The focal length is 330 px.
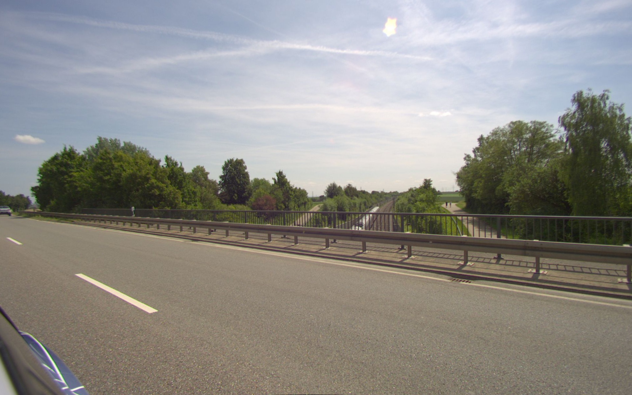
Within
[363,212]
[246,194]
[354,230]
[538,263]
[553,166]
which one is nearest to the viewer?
[538,263]

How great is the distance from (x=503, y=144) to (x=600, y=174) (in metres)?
26.2

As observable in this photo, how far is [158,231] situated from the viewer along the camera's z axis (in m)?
17.3

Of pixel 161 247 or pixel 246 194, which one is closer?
pixel 161 247

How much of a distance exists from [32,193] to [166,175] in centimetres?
4273

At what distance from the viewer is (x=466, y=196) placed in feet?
256

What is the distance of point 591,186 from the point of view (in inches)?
1193

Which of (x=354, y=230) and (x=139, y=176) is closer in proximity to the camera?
(x=354, y=230)

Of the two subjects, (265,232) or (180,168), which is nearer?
(265,232)

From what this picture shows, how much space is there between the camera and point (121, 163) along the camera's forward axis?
3458 cm

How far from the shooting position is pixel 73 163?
45623mm

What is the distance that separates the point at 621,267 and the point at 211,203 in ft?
192

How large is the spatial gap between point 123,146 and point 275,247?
44.2 meters

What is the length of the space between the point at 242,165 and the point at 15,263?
68.3m

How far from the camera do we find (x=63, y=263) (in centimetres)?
820

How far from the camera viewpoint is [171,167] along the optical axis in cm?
3466

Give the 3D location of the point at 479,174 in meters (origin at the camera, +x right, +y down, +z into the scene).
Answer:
(31.98, -4.08, 62.51)

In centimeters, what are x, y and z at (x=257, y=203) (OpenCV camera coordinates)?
(-1020, 142, 6299)

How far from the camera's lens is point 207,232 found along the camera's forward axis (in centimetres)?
1562

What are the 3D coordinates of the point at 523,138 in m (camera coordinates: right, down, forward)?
(33.53, -8.92, 51.92)

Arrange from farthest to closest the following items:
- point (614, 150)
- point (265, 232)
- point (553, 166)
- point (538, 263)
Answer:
point (553, 166)
point (614, 150)
point (265, 232)
point (538, 263)

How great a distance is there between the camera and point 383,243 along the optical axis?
821cm

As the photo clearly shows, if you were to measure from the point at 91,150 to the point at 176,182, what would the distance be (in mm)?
19233
